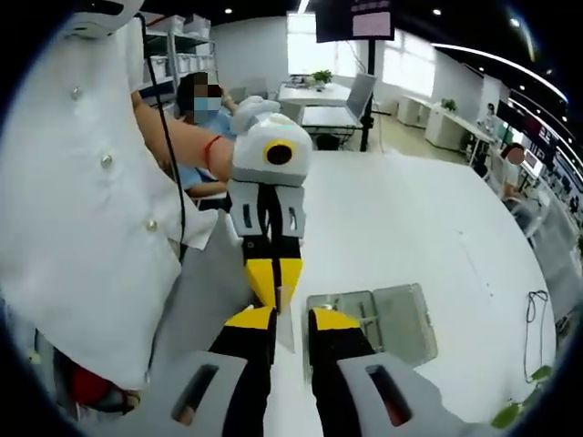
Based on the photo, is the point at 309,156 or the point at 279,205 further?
the point at 279,205

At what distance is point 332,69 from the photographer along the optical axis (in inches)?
132.29

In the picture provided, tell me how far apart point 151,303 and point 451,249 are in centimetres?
64.7

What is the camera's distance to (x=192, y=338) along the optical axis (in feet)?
0.675

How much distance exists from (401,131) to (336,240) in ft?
13.072

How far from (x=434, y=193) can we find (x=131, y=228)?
82.7 centimetres

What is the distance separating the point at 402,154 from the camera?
239.3cm

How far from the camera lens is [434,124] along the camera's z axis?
2615mm

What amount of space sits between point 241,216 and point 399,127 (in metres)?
4.598

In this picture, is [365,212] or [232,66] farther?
[232,66]

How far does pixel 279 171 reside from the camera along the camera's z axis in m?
0.176

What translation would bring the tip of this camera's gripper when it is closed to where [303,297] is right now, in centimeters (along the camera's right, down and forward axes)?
(1.8, 8.2, 22.6)

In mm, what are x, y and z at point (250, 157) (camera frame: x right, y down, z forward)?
(-36, -58, 160)

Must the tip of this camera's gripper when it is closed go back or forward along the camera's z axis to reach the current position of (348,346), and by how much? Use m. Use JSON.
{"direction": "back", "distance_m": 0.058}

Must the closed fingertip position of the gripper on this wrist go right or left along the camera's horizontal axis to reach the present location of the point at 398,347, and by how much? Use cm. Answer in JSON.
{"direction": "right", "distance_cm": 17.9}

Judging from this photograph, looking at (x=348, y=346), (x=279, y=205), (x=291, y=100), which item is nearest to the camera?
(x=348, y=346)

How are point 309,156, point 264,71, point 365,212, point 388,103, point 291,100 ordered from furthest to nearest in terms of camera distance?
point 388,103
point 264,71
point 291,100
point 365,212
point 309,156

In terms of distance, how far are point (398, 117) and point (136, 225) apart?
5.193 metres

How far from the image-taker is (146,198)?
6.69 inches

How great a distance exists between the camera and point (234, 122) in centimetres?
15.9

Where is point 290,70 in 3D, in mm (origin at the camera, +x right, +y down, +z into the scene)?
(-45, -3478, 3394)

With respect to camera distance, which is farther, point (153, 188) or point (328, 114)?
point (328, 114)

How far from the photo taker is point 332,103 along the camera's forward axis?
1799 millimetres

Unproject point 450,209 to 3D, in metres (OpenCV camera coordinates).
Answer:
(0.560, -0.046, 0.512)

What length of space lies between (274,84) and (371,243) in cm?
441.3

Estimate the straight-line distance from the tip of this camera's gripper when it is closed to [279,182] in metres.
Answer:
0.125

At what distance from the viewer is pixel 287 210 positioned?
0.189 m
